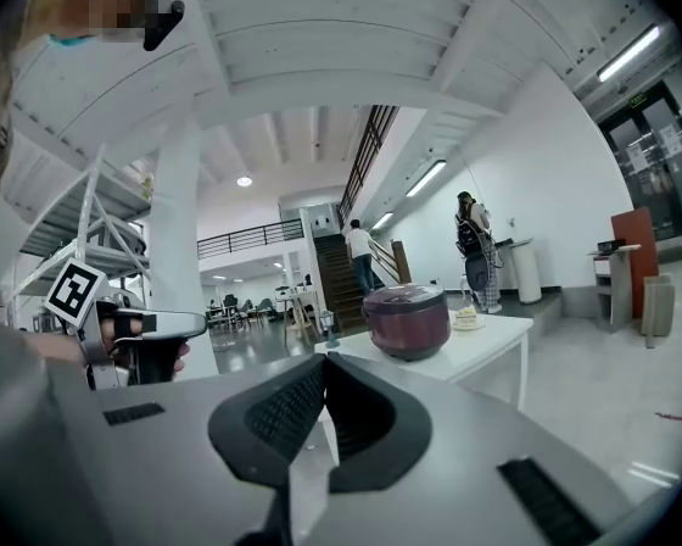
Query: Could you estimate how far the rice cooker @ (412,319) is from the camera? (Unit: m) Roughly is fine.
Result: 0.52 m
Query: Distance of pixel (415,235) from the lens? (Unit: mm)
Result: 4629 mm
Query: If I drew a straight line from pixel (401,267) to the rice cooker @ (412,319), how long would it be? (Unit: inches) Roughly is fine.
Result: 109 in
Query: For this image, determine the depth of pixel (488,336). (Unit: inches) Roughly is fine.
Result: 22 in
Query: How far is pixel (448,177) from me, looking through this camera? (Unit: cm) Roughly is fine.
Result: 299 cm
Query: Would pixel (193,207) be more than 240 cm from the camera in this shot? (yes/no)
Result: no
